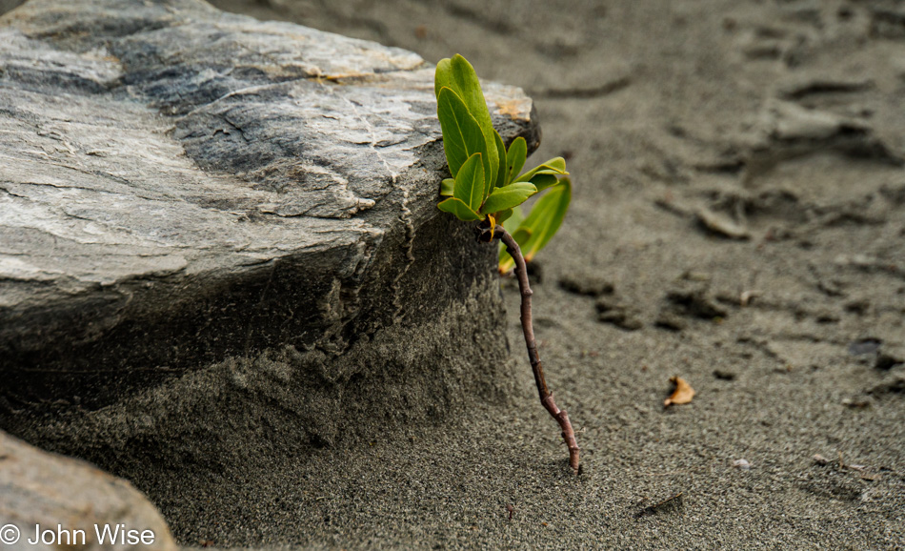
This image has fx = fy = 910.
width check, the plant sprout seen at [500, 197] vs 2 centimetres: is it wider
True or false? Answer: True.
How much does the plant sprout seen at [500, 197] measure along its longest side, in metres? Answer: 0.176 metres.
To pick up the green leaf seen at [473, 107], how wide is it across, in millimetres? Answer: 20 millimetres.
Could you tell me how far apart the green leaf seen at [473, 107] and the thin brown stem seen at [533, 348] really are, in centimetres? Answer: 10.5 centimetres.
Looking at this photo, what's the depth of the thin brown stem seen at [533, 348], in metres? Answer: 0.389 metres.
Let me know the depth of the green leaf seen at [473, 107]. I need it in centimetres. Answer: 37.3 centimetres.
